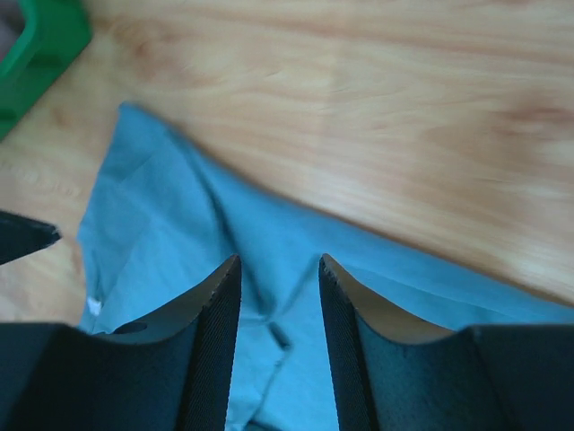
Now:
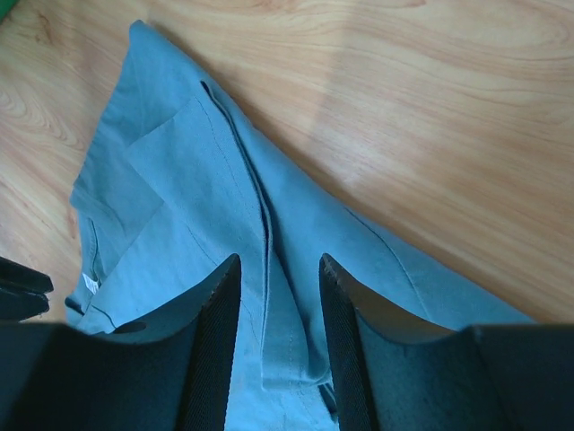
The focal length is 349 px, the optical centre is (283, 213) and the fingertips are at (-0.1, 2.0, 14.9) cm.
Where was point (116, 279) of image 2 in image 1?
[115, 295]
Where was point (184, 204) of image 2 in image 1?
[163, 214]
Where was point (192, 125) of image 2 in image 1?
[163, 161]
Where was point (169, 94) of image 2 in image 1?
[147, 145]
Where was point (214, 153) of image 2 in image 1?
[180, 176]
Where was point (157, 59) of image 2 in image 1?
[137, 124]
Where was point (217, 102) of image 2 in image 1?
[178, 144]
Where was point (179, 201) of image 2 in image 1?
[160, 213]
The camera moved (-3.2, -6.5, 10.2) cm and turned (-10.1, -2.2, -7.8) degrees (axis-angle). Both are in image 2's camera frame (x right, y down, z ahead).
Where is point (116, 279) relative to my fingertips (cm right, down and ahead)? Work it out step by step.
Same point in image 1: (115, 295)
Lens distortion: small
Corrected for the turn = (115, 295) rotated by (10.1, 2.2, 7.8) degrees = (129, 210)
Disparity in y = 210 - 279 = -69 px
Pixels from centre = 210 - 213 = -3 px
Depth = (focal length * move down - pixels from centre * move ahead) / disparity = (349 * (-6.5) - (-3) * 10.2) / (-69) = (-2268.5 - (-30.6)) / (-69) = -2237.9 / (-69) = 32.4 cm
Right of the camera: about -15.7 cm
Down from the camera: about 6.2 cm
From the fingertips = (right, down, depth) - fingertips = (-15.7, 6.2, 32.4) - (-0.1, 2.0, 14.9) = (-15.6, 4.2, 17.5) cm
Would the fingertips close on that exact spot? no
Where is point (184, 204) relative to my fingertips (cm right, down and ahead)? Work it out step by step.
Same point in image 1: (163, 214)
Lens distortion: small
Corrected for the turn = (163, 214) rotated by (10.1, 2.2, 7.8) degrees = (181, 137)
Disparity in y = 137 - 204 = -67 px
Pixels from centre = 137 - 213 = -76 px
Depth = (focal length * move down - pixels from centre * move ahead) / disparity = (349 * (-6.5) - (-76) * 10.2) / (-67) = (-2268.5 - (-775.2)) / (-67) = -1493.3 / (-67) = 22.3 cm
Right of the camera = (x - centre x) * depth / focal length = (184 - 283) * 22.3 / 349 = -6.3 cm
Down from the camera = (y - centre y) * depth / focal length = (204 - 213) * 22.3 / 349 = -0.6 cm
From the fingertips = (right, down, depth) - fingertips = (-6.3, -0.6, 22.3) - (-0.1, 2.0, 14.9) = (-6.2, -2.6, 7.4) cm
Would the fingertips close on that exact spot? no
